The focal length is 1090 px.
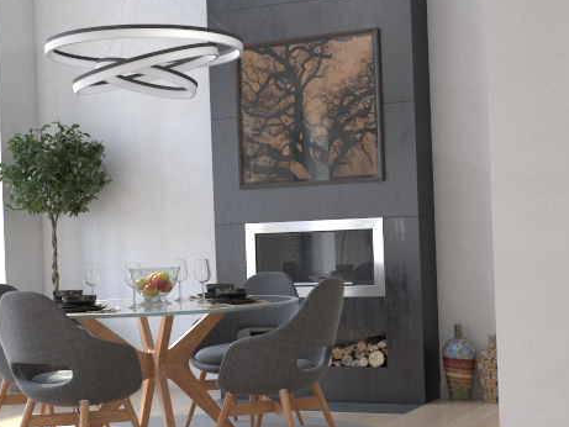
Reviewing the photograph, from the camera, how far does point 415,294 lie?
6.96 metres

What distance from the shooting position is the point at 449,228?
7.19 metres

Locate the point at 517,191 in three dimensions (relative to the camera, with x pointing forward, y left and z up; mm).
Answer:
(2140, -459, 42)

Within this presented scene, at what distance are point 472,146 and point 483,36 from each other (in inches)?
28.1

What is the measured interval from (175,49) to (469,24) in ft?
8.37

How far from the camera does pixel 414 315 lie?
6960mm

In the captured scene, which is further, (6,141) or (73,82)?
(6,141)

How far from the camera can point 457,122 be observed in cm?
718

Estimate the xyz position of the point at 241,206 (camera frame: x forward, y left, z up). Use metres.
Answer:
(7.53, 0.29, 0.05)

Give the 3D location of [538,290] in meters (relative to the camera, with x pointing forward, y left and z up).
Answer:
(2.12, -0.50, -0.15)

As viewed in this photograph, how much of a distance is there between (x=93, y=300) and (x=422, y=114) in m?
2.87

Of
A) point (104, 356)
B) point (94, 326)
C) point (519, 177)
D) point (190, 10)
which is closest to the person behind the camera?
point (519, 177)

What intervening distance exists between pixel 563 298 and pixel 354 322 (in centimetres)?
508

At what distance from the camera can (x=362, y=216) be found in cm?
713

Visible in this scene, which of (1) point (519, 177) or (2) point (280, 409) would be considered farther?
(2) point (280, 409)

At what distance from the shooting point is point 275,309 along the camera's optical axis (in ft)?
20.9

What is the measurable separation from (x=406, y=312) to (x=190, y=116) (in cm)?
228

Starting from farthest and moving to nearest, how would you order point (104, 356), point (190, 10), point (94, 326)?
point (190, 10), point (94, 326), point (104, 356)

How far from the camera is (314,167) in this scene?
23.8ft

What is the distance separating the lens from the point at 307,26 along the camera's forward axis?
7.32 metres

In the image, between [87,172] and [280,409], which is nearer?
[280,409]

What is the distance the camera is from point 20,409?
747cm

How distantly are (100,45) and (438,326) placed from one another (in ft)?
11.2
